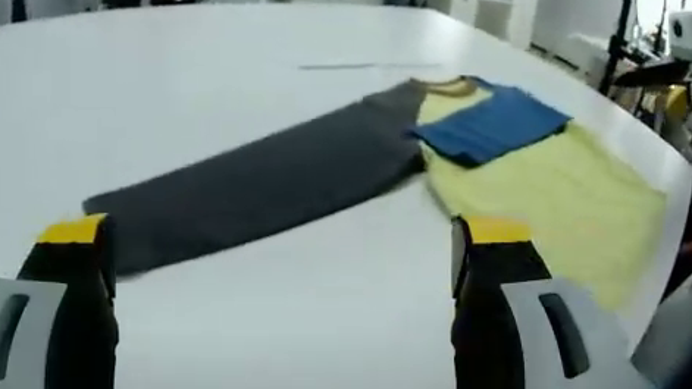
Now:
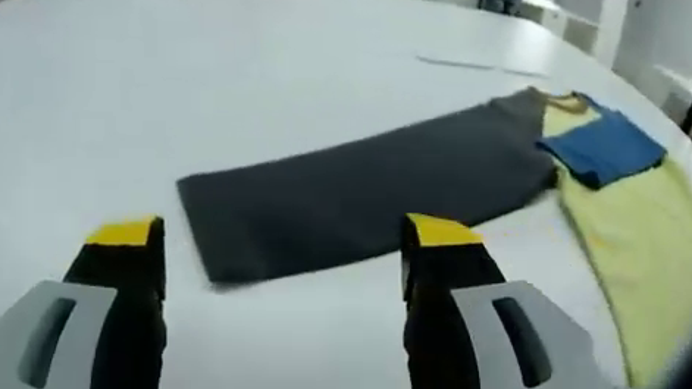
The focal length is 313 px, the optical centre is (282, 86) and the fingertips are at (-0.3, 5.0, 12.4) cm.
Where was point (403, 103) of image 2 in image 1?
[290, 106]
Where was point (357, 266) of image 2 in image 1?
[222, 256]
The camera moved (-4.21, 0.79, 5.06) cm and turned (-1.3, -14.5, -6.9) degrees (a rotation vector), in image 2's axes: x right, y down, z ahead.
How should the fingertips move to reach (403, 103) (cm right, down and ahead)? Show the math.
Same point in image 1: (290, 106)
Lens distortion: too large to triangulate
Depth ~ 31.5 cm
Right of the camera ~ 12.9 cm
Down from the camera ~ 1.8 cm
From the fingertips = (right, down, depth) - fingertips = (12.9, 1.8, 31.5) - (-0.3, 5.0, 12.4) = (13.2, -3.2, 19.1) cm
Would the fingertips close on that exact spot? no
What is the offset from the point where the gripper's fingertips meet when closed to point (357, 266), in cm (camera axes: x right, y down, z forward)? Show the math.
Same point in image 1: (222, 256)
Lens distortion: too large to triangulate
Depth ~ 14.8 cm
Right of the camera ~ 4.2 cm
Down from the camera ~ 9.9 cm
From the fingertips = (right, down, depth) - fingertips = (4.2, 9.9, 14.8) - (-0.3, 5.0, 12.4) = (4.5, 4.9, 2.4) cm
Would the fingertips close on that exact spot? no
